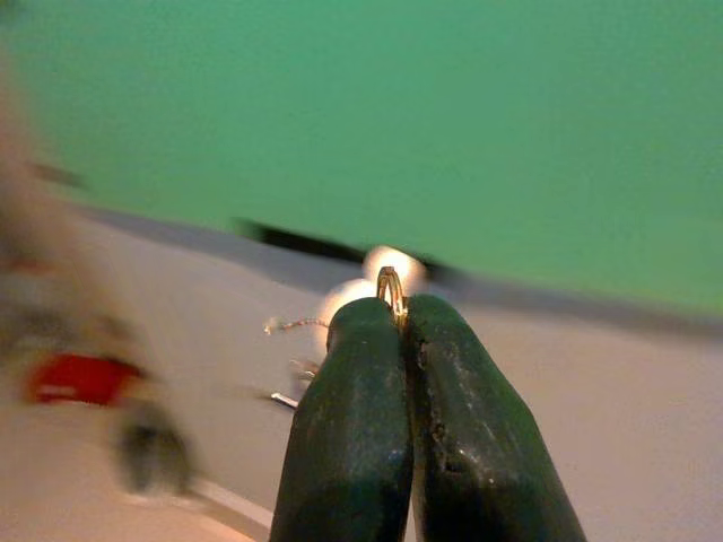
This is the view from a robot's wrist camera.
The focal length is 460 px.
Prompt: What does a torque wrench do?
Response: A torque wrench tightens a bolt or nut to a set amount of turning force.

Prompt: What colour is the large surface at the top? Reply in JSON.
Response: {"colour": "green"}

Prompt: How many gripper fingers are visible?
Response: Two fingers.

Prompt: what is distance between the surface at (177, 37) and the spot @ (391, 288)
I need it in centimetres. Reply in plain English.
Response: Best guess: 28.0 centimetres.

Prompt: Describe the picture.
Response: Two dark green gripper fingers hold a small gold-coloured loop in front of a pale surface and a large green area, with a blurry background on the left.

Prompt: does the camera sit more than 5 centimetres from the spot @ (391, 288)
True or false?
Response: true

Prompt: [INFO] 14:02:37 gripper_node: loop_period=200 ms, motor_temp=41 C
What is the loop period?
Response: The loop period is 200 ms.

